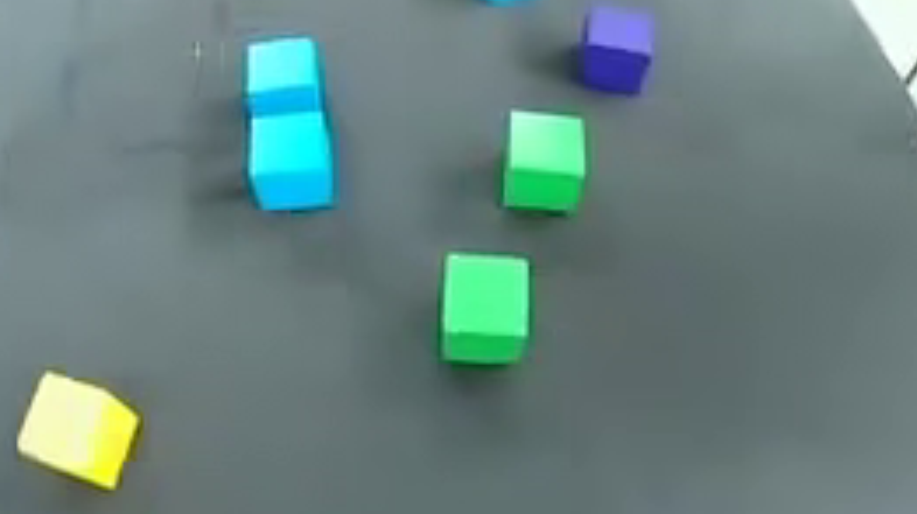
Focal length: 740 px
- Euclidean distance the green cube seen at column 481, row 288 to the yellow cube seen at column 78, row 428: 6 in.
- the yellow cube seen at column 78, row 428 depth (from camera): 10 in.
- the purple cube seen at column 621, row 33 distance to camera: 12 in.
